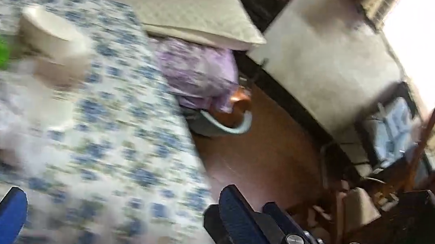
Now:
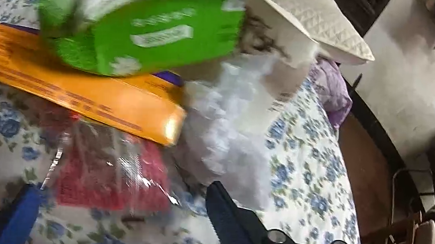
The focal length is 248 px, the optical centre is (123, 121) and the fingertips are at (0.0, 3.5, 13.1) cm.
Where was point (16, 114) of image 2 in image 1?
out of view
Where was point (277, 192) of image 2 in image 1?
[84, 166]
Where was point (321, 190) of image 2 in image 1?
[147, 165]
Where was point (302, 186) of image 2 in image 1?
[120, 161]
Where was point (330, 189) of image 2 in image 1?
[159, 164]
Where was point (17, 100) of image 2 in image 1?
out of view
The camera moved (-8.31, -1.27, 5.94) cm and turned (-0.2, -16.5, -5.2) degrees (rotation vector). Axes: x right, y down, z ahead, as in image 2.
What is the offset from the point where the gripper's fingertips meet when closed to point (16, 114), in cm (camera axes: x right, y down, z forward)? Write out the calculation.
In image 1: out of view, so can't triangulate
Depth ≈ 14.3 cm
Right of the camera ≈ -6.6 cm
Down from the camera ≈ -0.4 cm
Offset = (right, down, depth) - fingertips = (-6.6, -0.4, 14.3) - (0.0, 3.5, 13.1) = (-6.6, -3.9, 1.2) cm
Would closing now pinch that exact spot? no
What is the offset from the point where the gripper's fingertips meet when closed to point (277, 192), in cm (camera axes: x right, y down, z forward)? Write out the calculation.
In image 1: (84, 166)
Lens distortion: too large to triangulate
Depth ≈ 14.4 cm
Right of the camera ≈ 10.7 cm
Down from the camera ≈ 5.0 cm
Offset = (right, down, depth) - fingertips = (10.7, 5.0, 14.4) - (0.0, 3.5, 13.1) = (10.7, 1.5, 1.3) cm
Would closing now pinch that exact spot? no
